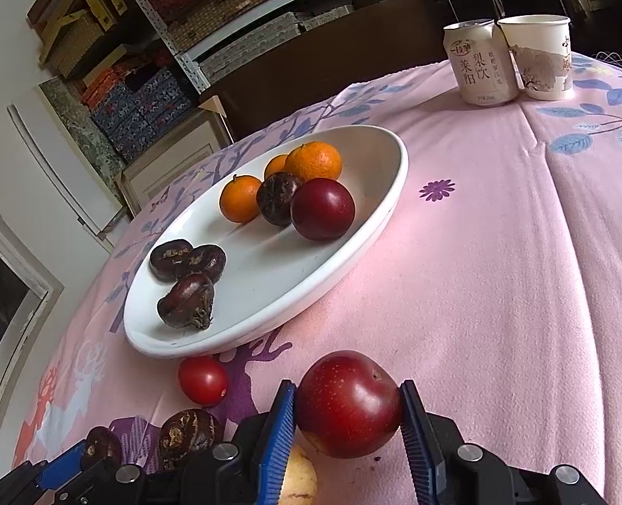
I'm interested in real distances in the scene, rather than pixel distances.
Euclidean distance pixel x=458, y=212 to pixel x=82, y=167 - 1637 mm
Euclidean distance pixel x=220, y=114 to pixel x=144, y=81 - 523 mm
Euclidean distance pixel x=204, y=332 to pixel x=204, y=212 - 176 mm
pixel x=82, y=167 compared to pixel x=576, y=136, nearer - Pixel x=576, y=136
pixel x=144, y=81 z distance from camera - 1245 mm
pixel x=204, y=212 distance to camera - 352 mm
